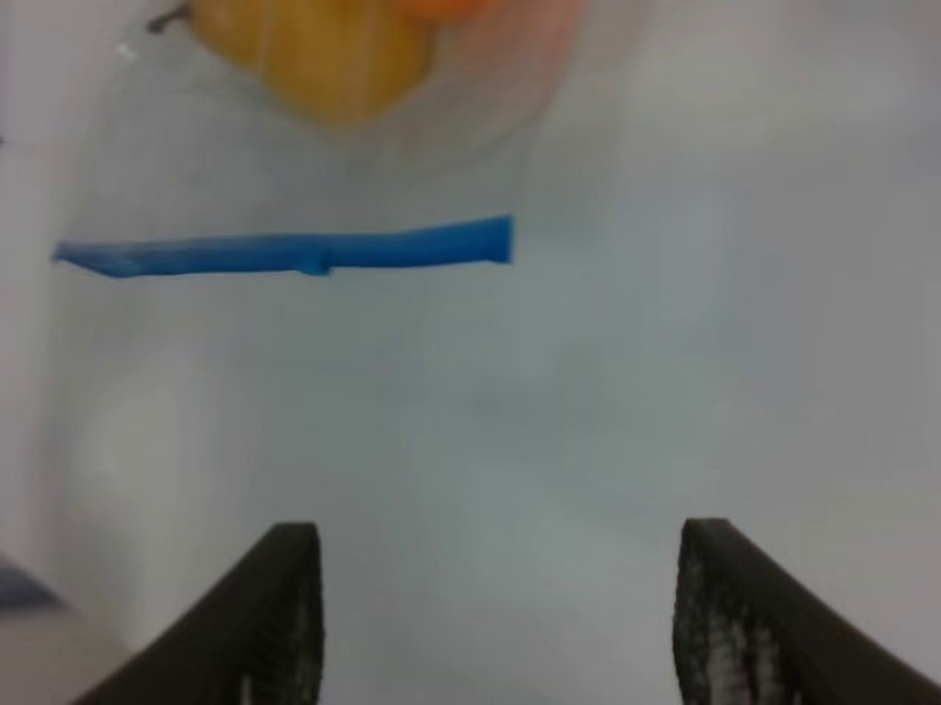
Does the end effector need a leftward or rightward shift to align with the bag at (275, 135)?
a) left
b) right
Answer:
a)
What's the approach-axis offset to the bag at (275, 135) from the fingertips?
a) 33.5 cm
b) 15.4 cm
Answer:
a)
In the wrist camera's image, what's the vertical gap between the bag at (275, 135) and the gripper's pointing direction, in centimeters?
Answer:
Up: 0.9 cm.
